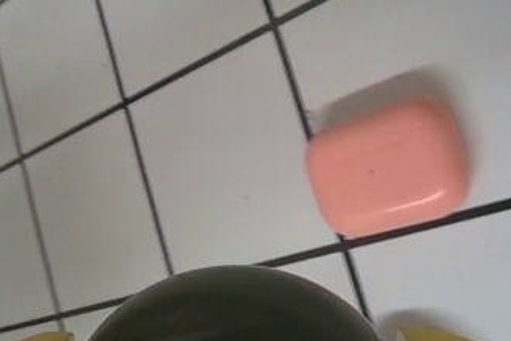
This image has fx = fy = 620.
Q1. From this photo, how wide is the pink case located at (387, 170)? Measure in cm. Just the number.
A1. 5.8

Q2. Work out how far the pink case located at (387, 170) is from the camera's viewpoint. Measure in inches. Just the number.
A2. 8.8

